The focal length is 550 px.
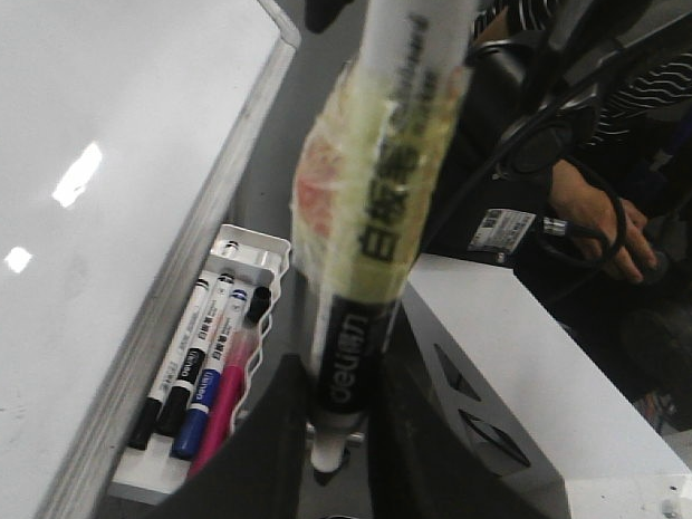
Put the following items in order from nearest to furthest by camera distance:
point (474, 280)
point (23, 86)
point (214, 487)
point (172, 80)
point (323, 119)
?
point (214, 487) → point (323, 119) → point (23, 86) → point (172, 80) → point (474, 280)

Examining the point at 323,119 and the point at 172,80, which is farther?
the point at 172,80

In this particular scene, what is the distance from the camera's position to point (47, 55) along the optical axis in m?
0.256

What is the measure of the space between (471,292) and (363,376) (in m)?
0.376

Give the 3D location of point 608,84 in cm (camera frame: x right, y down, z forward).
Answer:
(14.6, -9.7, 30.5)

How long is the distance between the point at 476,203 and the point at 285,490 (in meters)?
0.372

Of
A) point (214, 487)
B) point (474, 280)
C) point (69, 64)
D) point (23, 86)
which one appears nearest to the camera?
point (214, 487)

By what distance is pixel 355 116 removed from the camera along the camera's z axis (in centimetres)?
8.3

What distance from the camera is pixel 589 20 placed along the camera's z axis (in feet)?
0.671

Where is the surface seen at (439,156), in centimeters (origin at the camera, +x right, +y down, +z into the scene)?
(1.5, -1.6, 8.6)

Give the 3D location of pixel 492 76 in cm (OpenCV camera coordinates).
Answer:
(9.9, -12.4, 37.1)

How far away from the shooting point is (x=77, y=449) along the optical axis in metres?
0.211

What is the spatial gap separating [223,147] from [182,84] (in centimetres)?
4.5

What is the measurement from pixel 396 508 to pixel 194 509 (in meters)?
0.030

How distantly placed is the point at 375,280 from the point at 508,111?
0.308m

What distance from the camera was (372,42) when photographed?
75 mm

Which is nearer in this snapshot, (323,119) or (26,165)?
(323,119)

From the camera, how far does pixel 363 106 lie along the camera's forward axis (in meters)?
0.081

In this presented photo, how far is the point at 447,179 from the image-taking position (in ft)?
1.351

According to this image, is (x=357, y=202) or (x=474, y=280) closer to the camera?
(x=357, y=202)

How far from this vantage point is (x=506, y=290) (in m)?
0.482

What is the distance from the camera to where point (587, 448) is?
41.4 cm

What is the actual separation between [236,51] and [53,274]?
0.769 feet
